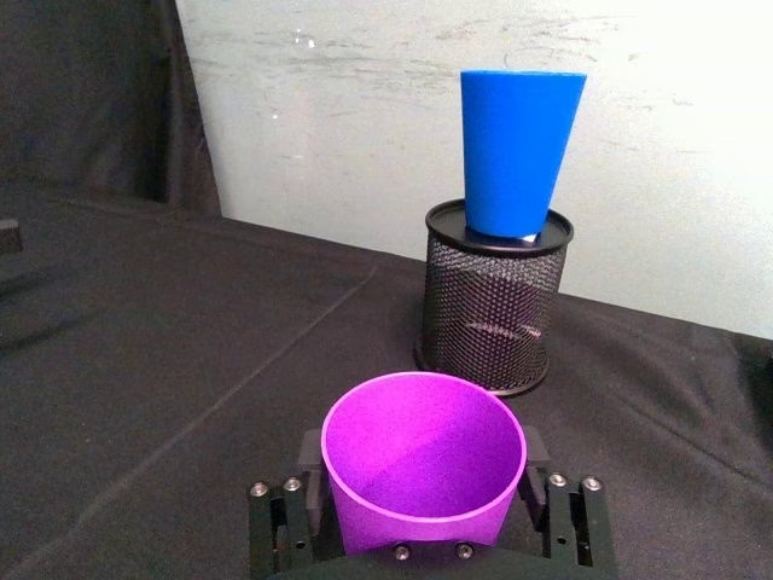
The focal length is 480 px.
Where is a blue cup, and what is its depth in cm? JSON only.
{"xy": [516, 114], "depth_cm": 22.2}
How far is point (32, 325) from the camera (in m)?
0.345
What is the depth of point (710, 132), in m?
0.519
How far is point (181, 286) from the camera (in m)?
0.404
